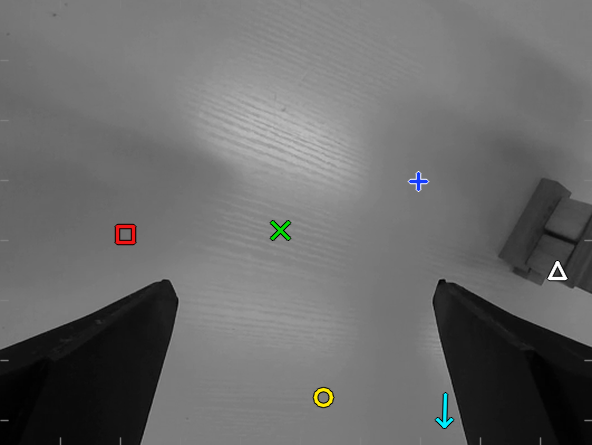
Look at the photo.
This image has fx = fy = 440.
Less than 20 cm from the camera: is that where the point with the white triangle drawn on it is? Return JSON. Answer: {"result": false}
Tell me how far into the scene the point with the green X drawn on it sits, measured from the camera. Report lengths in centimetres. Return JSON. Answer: {"result_cm": 27.8}
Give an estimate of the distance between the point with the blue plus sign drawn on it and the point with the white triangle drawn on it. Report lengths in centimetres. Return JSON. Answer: {"result_cm": 13.6}
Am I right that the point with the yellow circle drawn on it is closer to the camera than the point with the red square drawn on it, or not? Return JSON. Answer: {"result": false}
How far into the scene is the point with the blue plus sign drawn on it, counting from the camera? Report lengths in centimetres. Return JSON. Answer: {"result_cm": 30.4}
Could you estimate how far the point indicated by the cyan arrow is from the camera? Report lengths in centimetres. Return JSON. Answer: {"result_cm": 39.6}
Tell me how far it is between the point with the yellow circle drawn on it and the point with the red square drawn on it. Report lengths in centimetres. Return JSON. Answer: {"result_cm": 19.2}
